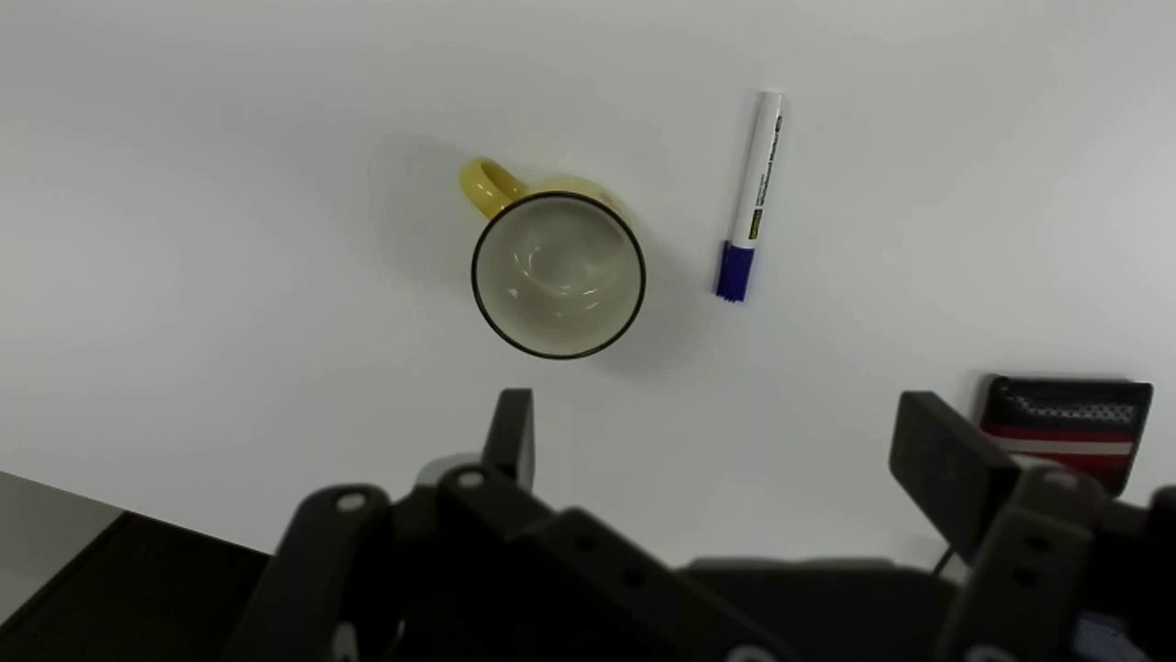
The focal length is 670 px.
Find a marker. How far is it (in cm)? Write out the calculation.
Pixel: (769, 118)
Edge pixels: (727, 300), (774, 92)
Span in the image = √((774 − 727)² + (300 − 92)²) = 213 px
Actual span ≈ 13.1 cm
Distance from the camera = focal length × actual span ÷ span in the image = 670 × 13.1 ÷ 213 = 41.2 cm
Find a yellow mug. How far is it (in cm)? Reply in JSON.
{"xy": [557, 269], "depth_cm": 45.0}
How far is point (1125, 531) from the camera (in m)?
0.111
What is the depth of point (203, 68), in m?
0.416
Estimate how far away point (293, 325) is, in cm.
48.3
